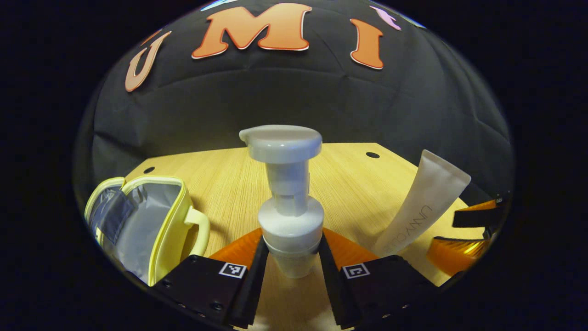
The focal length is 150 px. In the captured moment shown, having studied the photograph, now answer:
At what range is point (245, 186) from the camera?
335 mm

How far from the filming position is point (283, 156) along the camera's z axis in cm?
6.4

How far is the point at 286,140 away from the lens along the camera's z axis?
0.213 feet

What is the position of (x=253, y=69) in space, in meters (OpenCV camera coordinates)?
(-0.123, -0.351, 0.348)

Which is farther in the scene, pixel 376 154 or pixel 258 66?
pixel 376 154

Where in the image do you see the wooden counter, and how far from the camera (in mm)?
(349,184), 351 mm

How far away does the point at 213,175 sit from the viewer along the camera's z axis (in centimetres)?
37.4

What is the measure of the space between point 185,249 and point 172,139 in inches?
19.19

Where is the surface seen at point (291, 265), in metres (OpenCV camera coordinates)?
(-0.001, 0.100, 0.107)

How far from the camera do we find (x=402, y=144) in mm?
685

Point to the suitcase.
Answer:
[138, 225]

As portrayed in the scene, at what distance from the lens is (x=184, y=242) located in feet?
0.56

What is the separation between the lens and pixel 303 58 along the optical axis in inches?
13.79

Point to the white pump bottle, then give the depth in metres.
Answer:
(288, 202), 0.083 metres

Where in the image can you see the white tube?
(420,207)

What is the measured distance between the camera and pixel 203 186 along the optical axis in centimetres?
32.8

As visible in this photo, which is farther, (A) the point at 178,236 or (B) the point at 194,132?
(B) the point at 194,132

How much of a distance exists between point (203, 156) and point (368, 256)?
0.58m

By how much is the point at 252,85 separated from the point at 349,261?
512 mm

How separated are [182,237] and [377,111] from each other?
2.581 feet
